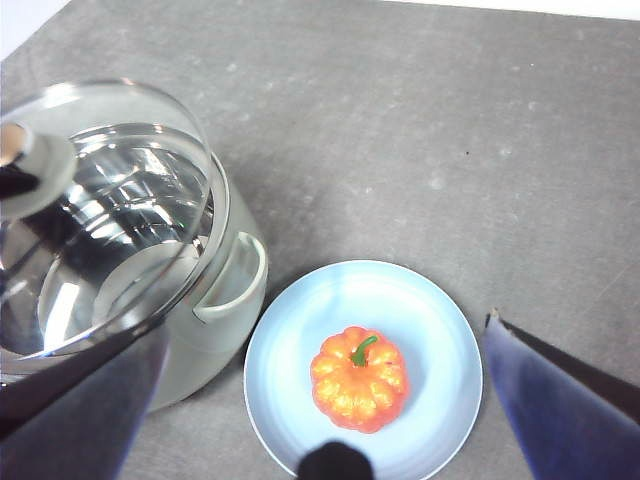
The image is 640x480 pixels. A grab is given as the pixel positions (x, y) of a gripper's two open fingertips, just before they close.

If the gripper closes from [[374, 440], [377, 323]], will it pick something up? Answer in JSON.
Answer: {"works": true}

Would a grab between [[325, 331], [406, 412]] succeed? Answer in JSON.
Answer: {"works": true}

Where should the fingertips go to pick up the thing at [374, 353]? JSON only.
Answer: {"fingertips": [[329, 427], [385, 327]]}

